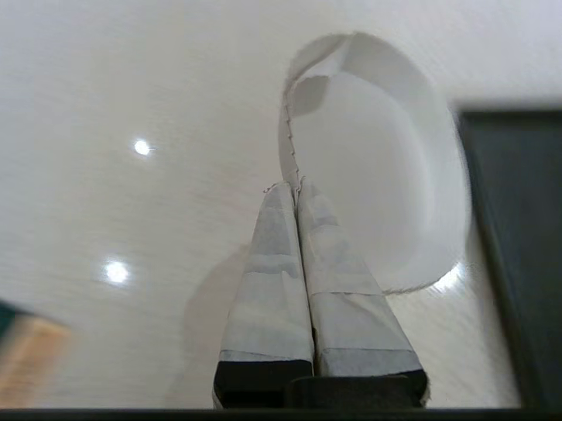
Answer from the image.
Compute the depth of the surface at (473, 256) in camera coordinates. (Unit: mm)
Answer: 243 millimetres.
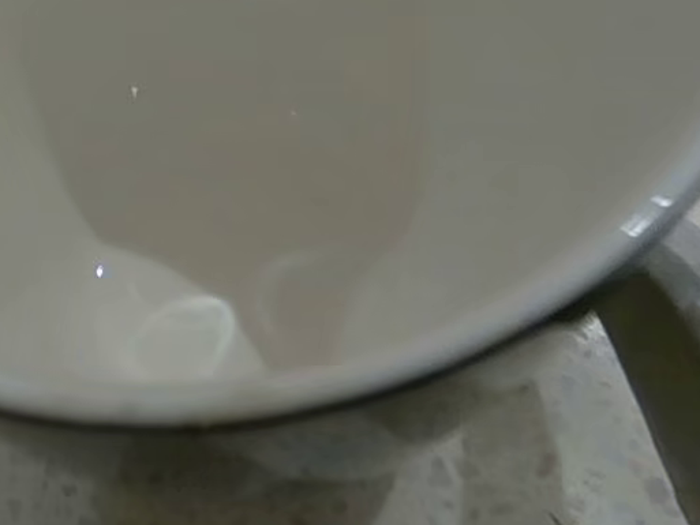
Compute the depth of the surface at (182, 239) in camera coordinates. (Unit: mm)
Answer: 157 millimetres.
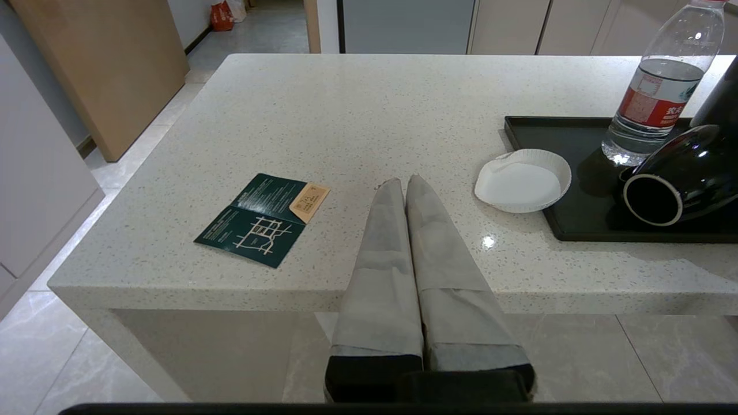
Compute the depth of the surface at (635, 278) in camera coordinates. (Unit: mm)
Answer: 362 millimetres.
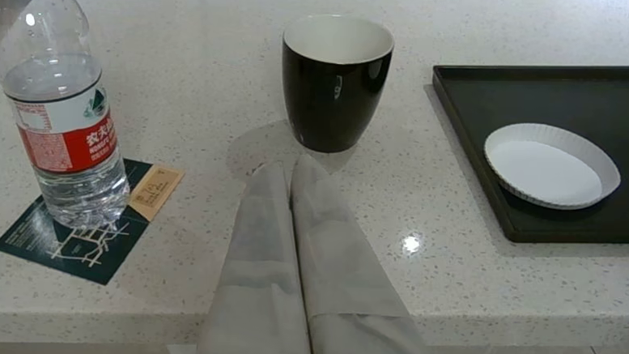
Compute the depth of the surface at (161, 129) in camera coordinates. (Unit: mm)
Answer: 486 millimetres.
